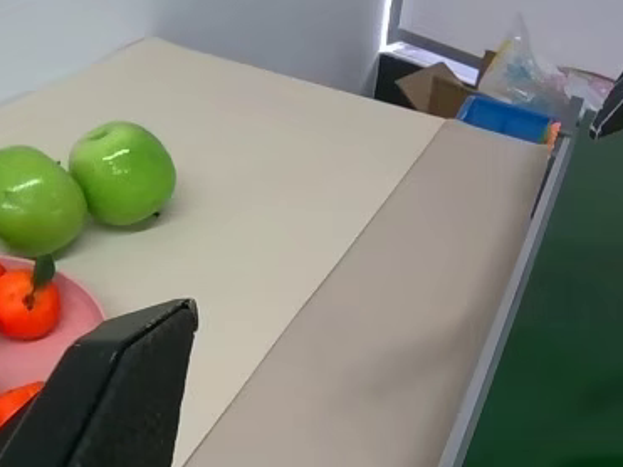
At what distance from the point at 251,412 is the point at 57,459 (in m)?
0.333

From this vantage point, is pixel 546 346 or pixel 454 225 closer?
pixel 546 346

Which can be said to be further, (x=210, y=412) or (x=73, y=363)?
(x=210, y=412)

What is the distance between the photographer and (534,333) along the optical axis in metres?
0.345

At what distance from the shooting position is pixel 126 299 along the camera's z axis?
0.458 metres

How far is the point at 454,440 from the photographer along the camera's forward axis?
27.9 centimetres

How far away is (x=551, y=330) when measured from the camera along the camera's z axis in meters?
0.348

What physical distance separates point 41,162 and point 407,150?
34.8cm

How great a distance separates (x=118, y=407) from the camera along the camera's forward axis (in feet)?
0.237

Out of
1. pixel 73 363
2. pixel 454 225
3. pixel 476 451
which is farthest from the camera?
pixel 454 225

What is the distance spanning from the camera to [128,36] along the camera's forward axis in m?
0.813

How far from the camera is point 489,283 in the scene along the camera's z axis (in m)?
0.502

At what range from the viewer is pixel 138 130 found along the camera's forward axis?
0.513 meters

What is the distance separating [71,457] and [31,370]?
360 millimetres

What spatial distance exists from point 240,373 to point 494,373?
162 mm

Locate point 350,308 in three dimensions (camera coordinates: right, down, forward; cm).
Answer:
(2.7, 5.3, 46.7)

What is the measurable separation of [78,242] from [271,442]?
23.0 centimetres

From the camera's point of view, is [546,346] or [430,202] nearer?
[546,346]

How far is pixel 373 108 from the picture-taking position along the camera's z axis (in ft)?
2.444

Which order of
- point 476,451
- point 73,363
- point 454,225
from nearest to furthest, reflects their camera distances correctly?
point 73,363 → point 476,451 → point 454,225

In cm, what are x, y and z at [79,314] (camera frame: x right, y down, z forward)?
(-14.3, 5.1, 41.9)

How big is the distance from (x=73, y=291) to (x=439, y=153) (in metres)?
0.389

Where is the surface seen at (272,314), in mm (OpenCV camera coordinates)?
(-26, 56, 454)
